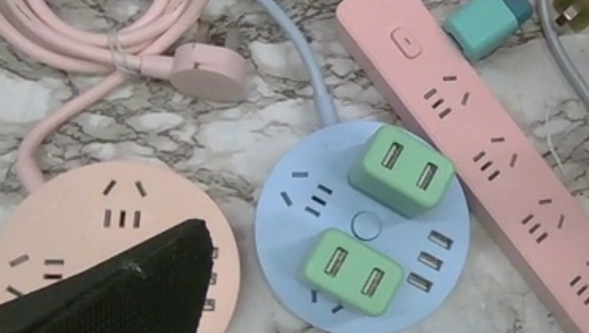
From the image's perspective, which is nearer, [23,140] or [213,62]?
[213,62]

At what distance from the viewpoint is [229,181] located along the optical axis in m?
0.373

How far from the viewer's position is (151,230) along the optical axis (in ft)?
1.110

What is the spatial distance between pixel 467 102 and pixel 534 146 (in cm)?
5.9

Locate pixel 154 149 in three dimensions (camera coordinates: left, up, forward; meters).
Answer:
(0.069, 0.009, 0.374)

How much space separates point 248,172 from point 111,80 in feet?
0.267

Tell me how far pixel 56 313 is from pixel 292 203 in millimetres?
246

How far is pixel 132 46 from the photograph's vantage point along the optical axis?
366 mm

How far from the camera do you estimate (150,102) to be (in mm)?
378

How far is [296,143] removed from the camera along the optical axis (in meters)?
0.350

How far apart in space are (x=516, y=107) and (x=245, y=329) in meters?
0.195

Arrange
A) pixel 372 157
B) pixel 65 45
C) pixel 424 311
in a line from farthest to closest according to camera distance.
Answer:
pixel 65 45, pixel 424 311, pixel 372 157

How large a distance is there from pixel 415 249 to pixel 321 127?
8.1cm

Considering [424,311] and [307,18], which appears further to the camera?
[307,18]

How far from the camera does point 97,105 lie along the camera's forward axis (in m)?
0.376

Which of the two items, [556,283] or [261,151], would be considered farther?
[261,151]

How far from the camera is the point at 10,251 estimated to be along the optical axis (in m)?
0.334

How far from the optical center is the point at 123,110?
14.83 inches

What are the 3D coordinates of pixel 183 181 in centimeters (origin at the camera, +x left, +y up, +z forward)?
(5.0, -0.7, 34.3)

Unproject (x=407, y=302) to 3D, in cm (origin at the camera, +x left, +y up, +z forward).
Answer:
(-5.6, -6.7, 33.8)

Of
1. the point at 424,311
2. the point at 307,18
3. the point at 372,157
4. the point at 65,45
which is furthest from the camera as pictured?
the point at 307,18

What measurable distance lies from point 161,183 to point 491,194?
0.164 metres

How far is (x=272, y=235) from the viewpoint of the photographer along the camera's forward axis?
1.118ft
